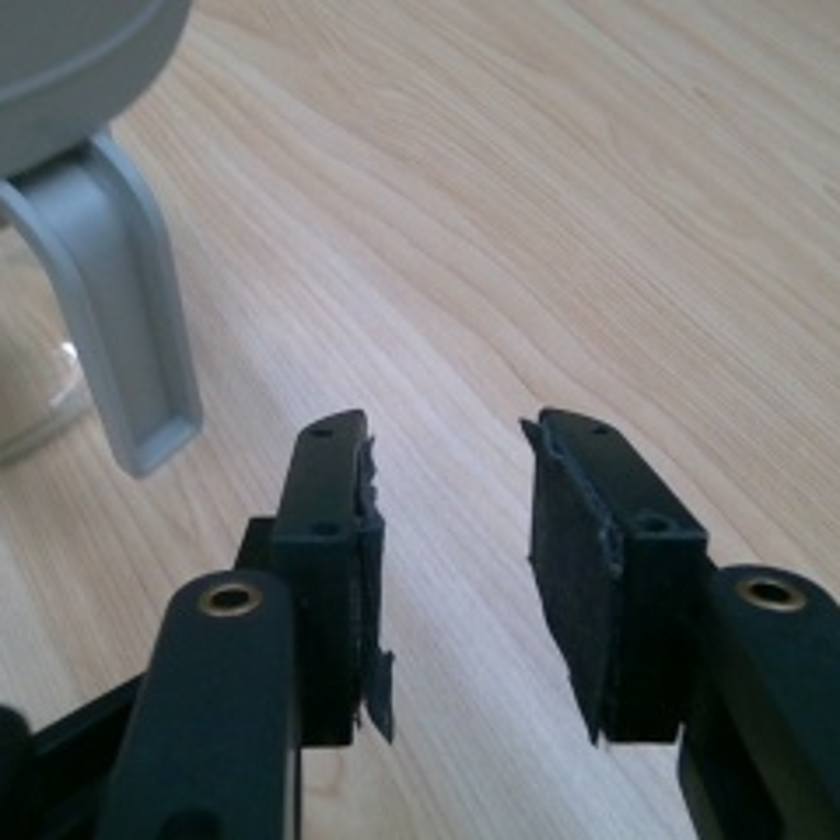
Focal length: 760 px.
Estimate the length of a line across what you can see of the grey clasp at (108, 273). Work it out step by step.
Physical size ≈ 6.3 cm
Opposite edges: (55, 157), (188, 443)
Size in pixels = √((188 − 55)² + (443 − 157)²) = 315 px
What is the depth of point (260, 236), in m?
0.252
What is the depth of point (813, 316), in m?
0.264
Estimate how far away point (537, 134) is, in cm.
30.6
